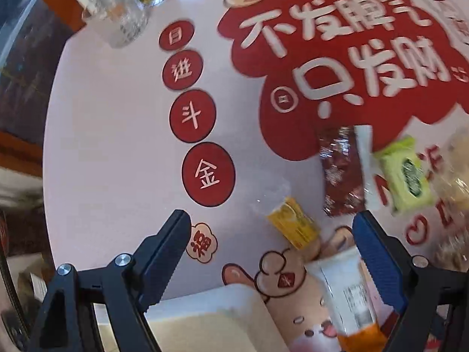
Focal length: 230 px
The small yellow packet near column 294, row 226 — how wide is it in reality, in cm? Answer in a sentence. The span of the small yellow packet near column 294, row 226 from edge to edge is 2.6 cm.
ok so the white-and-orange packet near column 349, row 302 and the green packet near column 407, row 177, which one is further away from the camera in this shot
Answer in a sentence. Seen from the camera, of the white-and-orange packet near column 349, row 302 and the green packet near column 407, row 177 the further one is the green packet.
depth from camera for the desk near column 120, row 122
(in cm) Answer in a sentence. The camera is separated from the desk near column 120, row 122 by 24.4 cm.
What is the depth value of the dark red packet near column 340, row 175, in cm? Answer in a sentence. Looking through the camera, the dark red packet near column 340, row 175 is about 19.1 cm away.
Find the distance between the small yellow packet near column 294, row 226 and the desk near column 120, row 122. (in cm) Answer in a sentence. The actual distance between the small yellow packet near column 294, row 226 and the desk near column 120, row 122 is close to 23.8 cm.
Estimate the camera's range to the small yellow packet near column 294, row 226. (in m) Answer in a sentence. The camera sees the small yellow packet near column 294, row 226 at a depth of 0.180 m.
